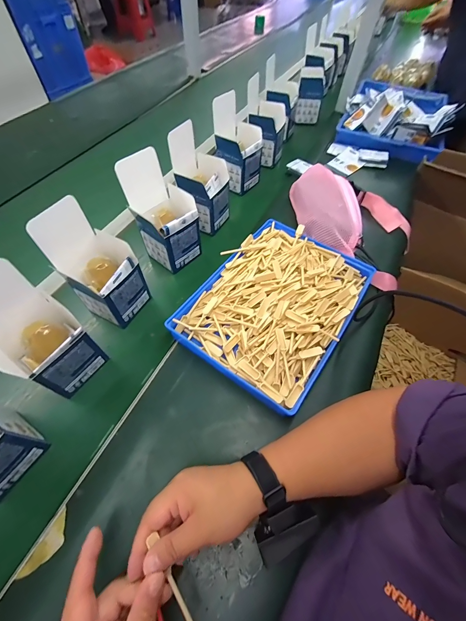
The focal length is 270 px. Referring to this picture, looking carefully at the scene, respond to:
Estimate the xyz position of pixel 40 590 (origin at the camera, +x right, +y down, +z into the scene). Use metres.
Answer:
(-0.206, 0.300, 0.288)

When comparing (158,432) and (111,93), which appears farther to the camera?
(111,93)

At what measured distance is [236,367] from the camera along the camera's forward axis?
0.40 meters

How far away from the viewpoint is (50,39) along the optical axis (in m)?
1.75

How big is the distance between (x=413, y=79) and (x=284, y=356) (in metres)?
1.29

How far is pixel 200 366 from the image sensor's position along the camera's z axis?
1.427 feet

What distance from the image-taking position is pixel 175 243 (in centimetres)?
49.2

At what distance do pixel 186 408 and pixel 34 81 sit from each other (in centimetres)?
245.3

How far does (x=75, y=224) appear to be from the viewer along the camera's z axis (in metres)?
0.40

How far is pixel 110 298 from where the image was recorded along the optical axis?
41.3 centimetres

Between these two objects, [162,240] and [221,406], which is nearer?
[221,406]

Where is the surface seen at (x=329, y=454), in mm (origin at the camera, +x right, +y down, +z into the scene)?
(109, 163, 303)

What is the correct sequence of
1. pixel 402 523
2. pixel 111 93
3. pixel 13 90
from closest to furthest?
pixel 402 523 < pixel 111 93 < pixel 13 90

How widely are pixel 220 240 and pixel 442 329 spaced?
2.789ft

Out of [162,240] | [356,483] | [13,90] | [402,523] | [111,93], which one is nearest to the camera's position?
[402,523]

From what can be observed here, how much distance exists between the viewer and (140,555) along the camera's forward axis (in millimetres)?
256

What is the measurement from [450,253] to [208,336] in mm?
1039

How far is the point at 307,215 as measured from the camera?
1.851 ft

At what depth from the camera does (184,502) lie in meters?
0.27

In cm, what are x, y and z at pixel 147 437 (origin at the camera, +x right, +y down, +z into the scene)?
(-11.9, 17.8, 37.6)

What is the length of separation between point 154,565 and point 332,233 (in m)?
0.54

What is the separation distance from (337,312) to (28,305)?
44.8 centimetres

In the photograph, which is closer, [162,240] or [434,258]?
[162,240]
